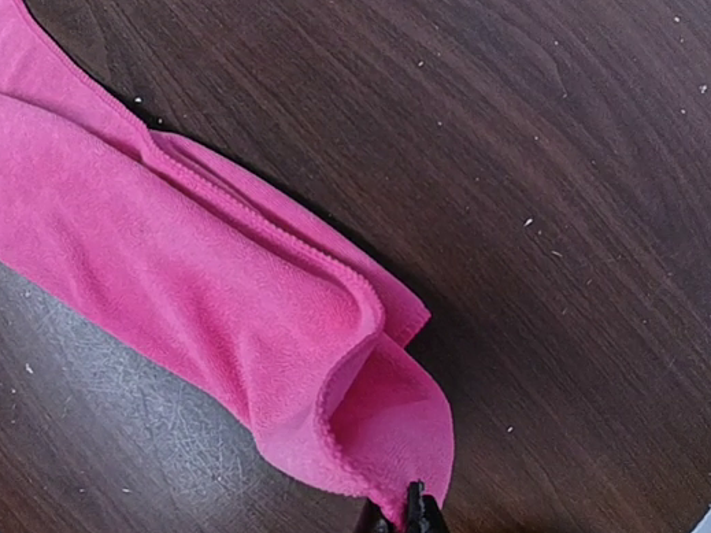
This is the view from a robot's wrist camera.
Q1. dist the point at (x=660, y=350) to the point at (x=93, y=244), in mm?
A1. 329 millimetres.

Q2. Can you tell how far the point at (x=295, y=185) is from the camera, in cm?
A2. 23.5 centimetres.

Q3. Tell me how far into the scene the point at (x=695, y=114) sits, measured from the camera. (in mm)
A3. 249 millimetres.

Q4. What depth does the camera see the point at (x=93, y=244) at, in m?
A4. 0.221 metres.

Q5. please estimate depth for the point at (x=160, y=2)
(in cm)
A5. 24.1 centimetres.

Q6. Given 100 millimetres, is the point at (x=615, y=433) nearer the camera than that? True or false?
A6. False.

